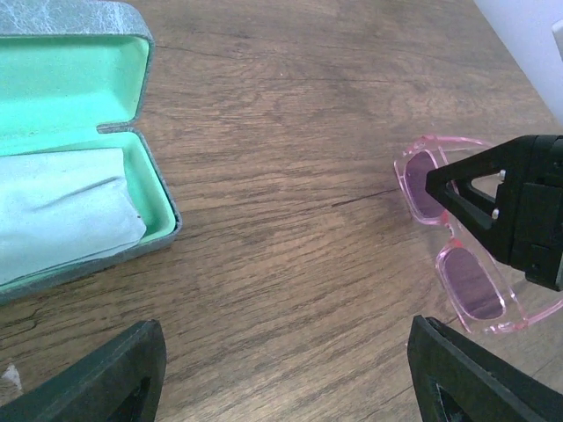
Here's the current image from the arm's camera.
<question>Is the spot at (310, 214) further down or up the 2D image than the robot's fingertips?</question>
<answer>up</answer>
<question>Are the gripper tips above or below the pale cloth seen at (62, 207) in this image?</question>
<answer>below</answer>
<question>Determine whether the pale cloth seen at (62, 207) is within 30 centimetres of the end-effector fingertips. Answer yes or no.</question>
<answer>yes</answer>
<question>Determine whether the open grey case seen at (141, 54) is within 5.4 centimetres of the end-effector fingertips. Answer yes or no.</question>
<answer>no</answer>
